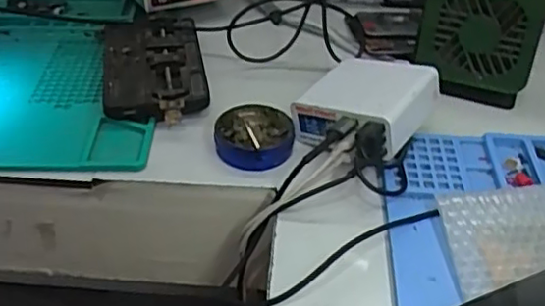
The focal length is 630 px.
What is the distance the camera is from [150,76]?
54.2 cm

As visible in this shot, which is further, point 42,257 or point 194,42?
point 194,42

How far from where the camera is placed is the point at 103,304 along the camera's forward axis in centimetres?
129.7

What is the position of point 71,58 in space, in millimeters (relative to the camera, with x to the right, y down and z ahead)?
(-192, -90, 599)

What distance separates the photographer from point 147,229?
19.51 inches

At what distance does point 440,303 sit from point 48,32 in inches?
17.68

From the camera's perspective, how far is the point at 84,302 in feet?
4.258

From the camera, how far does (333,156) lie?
1.511ft

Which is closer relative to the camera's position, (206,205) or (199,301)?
(206,205)

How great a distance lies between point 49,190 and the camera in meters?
0.475

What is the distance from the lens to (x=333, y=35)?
0.632 meters

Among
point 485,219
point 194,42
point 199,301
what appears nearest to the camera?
point 485,219

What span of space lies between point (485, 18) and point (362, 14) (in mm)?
199

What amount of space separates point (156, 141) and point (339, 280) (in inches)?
7.57

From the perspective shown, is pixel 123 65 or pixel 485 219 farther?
pixel 123 65

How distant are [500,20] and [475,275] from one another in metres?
0.240

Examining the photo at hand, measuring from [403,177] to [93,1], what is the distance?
40.5cm

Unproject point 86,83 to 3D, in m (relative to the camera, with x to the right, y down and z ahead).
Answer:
(-0.166, -0.062, 0.565)

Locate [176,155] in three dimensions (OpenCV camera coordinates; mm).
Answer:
(-75, 2, 492)

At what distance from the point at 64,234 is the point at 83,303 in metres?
0.851

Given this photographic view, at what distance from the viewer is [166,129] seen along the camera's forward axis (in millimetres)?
517

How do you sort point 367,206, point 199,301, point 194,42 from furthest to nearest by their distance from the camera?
point 199,301 → point 194,42 → point 367,206

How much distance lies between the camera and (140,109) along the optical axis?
509 millimetres
